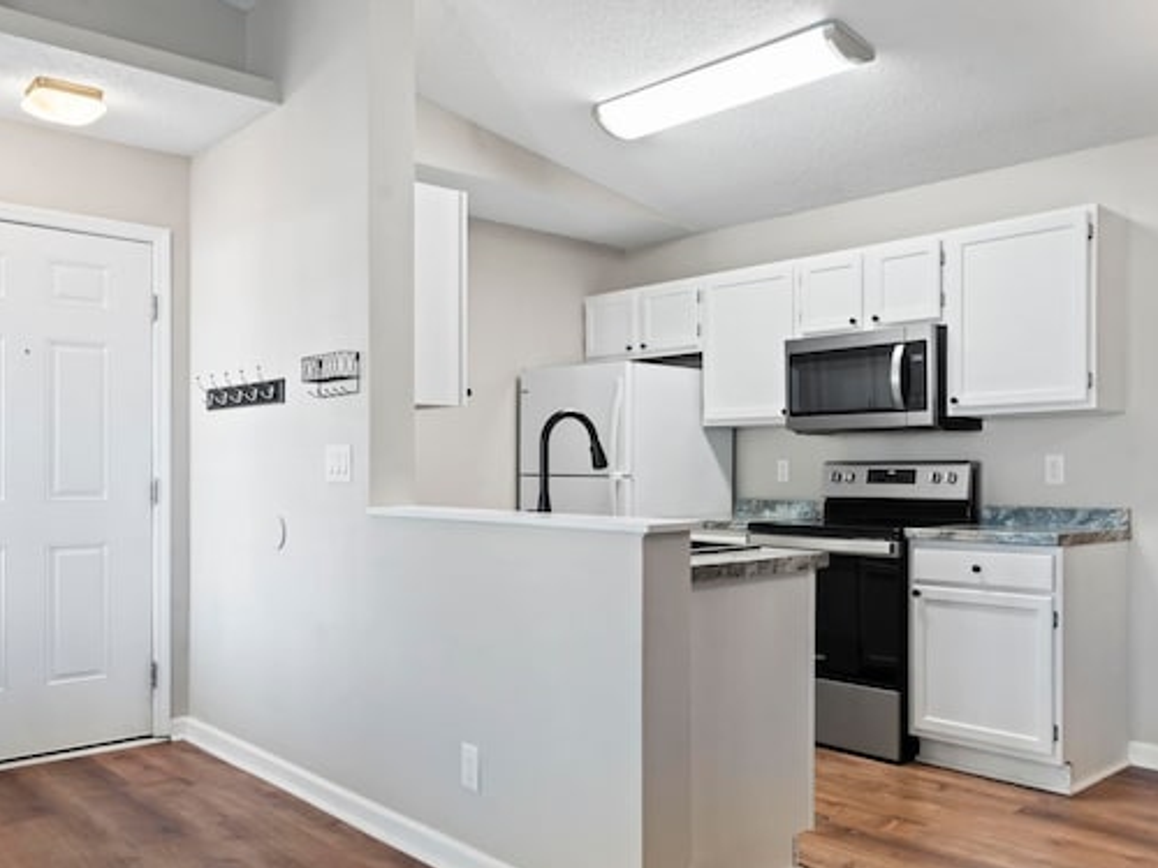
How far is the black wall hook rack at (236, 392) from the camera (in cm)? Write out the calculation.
Opposite edges: (201, 393), (286, 384)
Actual size ≈ 31.4 cm
Size in the image = sqrt((286 - 201)^2 + (393 - 384)^2) = 85 px
Focal length ≈ 1050 px
Distance = focal length * actual size / size in the image = 1050 * 31.4 / 85 = 387.9 cm
